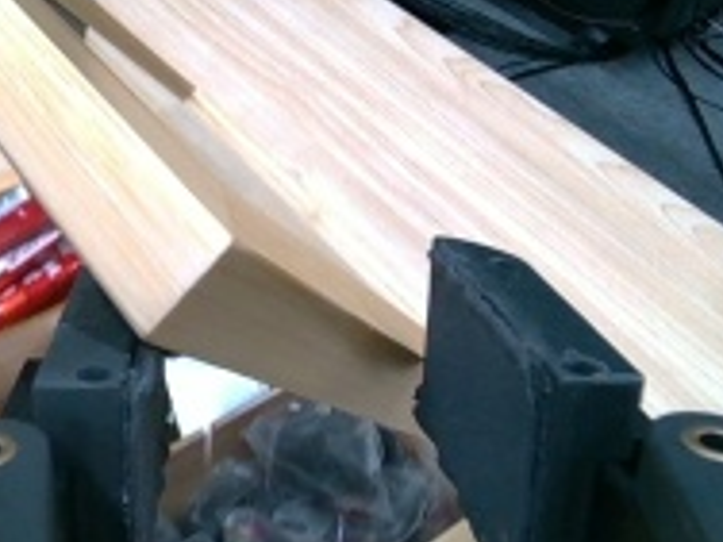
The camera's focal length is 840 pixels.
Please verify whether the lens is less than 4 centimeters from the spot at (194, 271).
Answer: No.
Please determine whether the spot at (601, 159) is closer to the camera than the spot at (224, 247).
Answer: No.
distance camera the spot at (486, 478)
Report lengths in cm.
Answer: ~8.5 centimeters.
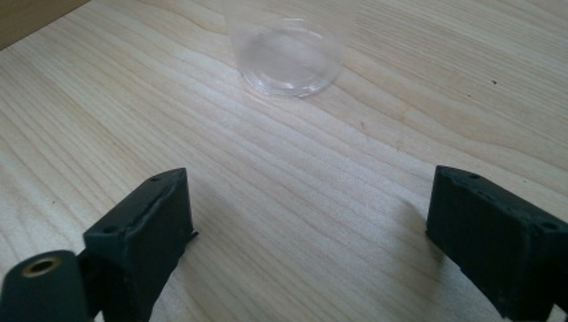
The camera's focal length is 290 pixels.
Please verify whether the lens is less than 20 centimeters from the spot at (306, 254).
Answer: Yes.
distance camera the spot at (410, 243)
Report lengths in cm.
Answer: ~9.7 centimeters.
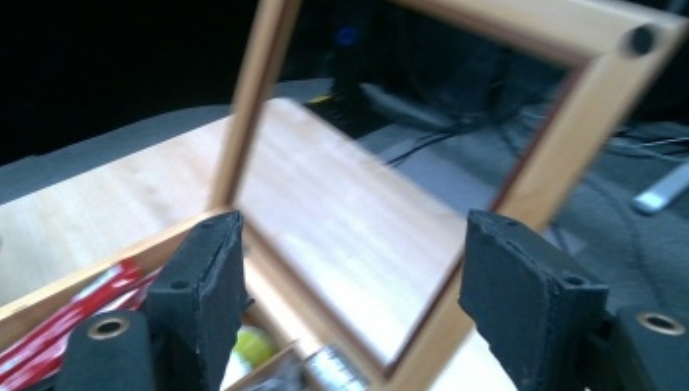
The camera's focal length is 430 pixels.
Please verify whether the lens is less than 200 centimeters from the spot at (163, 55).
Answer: Yes.
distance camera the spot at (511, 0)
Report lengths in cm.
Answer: ~19.0 centimeters.
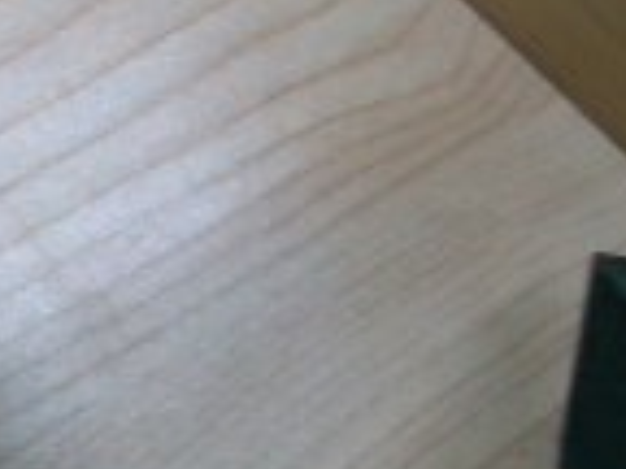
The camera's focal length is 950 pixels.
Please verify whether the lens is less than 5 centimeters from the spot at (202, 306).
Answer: No.
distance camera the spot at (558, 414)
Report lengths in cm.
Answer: ~10.8 centimeters.
